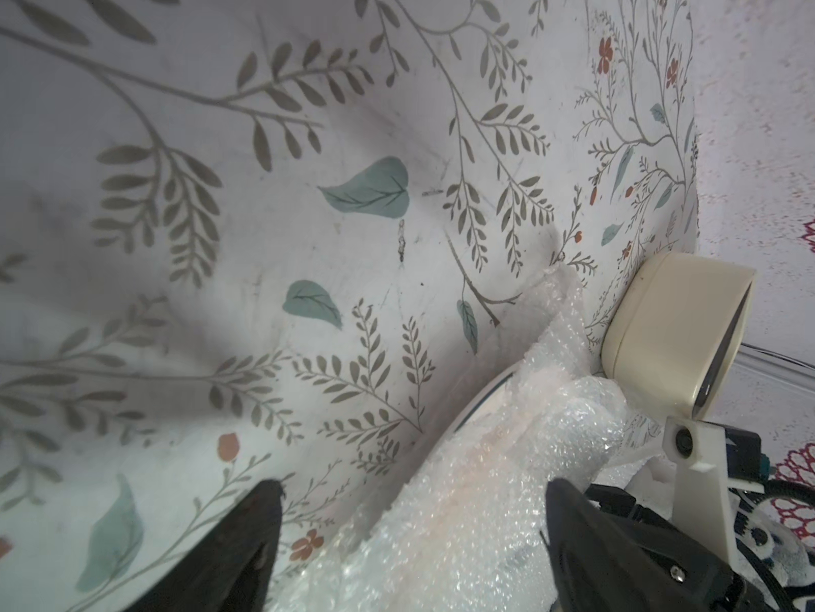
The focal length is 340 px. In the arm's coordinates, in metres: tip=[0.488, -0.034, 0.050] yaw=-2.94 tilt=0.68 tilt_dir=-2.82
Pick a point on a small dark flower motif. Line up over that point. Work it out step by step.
Small dark flower motif: pixel (305, 544)
Spot straight below the gripper: (345, 406)
Offset right in the picture ≈ -0.022 m
Offset up in the picture ≈ -0.054 m
Picture right, in the arm's axes = (cos(yaw), sin(yaw)) = (cos(-2.94), sin(-2.94)) = (-0.980, -0.200)
Picture up, in the arm's axes = (-sin(yaw), cos(yaw)) = (0.200, -0.980)
Move = offset right × picture right + offset up × picture up = -0.022 × (-0.980, -0.200) + (-0.054) × (0.200, -0.980) = (0.011, 0.057) m
Target = tip + move = (0.488, -0.034) + (0.011, 0.057) = (0.499, 0.023) m
Distance to move = √(0.011² + 0.057²) = 0.058 m
Already lined up (within 0.02 m)? 0.058 ≥ 0.02, so no
